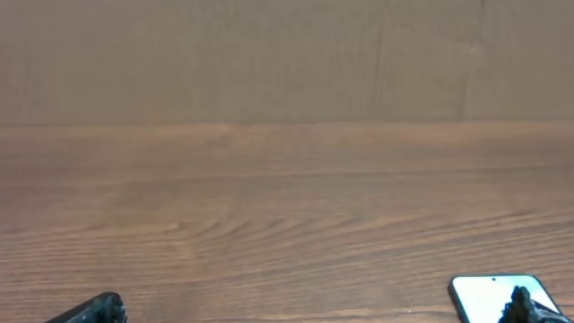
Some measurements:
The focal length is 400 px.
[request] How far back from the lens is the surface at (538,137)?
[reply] I'd say 55.6 cm.
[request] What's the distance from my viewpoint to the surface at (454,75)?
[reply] The depth is 59.1 cm.
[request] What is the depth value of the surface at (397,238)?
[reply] The camera is 36.9 cm from the surface at (397,238).
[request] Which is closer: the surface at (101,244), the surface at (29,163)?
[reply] Looks like the surface at (101,244).
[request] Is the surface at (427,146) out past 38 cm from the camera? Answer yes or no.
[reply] yes
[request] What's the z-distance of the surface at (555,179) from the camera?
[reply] Around 45.4 cm.
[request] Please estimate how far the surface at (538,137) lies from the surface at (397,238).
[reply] My estimate is 34.5 cm.
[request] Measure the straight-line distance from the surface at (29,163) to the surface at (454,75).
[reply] Somewhere around 59.7 cm.
